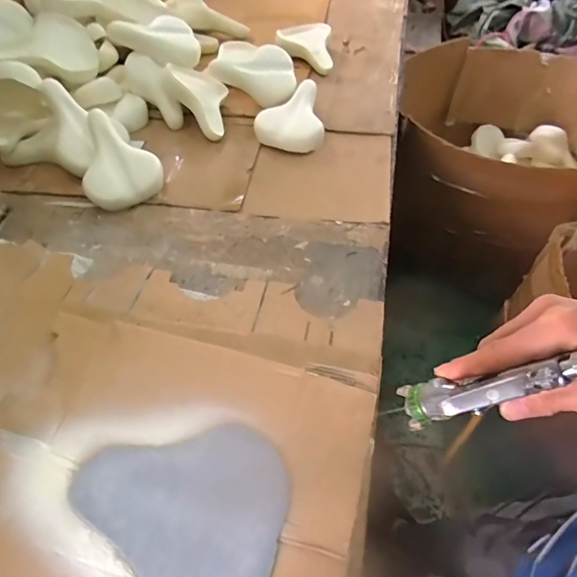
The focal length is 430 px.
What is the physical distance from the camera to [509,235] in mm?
1429

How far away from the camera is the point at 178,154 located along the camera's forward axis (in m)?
1.252

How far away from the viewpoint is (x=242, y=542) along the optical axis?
0.593m

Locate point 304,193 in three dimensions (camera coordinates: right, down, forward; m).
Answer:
(0.042, -0.256, 1.155)

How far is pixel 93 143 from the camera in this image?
1.113 meters

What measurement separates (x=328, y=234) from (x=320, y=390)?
1.399 ft

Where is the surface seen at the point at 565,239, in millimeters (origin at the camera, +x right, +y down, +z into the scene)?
(684, -121, 1060)

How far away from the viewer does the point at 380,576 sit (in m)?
1.225

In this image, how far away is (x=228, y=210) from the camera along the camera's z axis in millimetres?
1087

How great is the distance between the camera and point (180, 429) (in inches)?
26.78

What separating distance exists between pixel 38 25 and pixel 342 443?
1.409 meters

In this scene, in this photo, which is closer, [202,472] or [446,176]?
[202,472]

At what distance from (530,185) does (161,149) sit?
110.2 centimetres

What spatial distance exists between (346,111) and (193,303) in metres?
0.820

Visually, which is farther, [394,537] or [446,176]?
[446,176]

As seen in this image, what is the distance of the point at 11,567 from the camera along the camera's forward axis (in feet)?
1.918

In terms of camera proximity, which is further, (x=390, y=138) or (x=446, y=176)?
(x=446, y=176)

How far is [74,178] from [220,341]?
28.29 inches

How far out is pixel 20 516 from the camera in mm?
618

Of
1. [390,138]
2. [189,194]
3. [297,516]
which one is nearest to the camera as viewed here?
[297,516]

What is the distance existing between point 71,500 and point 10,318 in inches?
15.35

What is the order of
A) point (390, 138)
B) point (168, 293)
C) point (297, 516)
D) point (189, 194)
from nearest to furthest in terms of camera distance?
point (297, 516), point (168, 293), point (189, 194), point (390, 138)

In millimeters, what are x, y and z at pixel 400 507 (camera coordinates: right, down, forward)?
(340, 663, 1300)
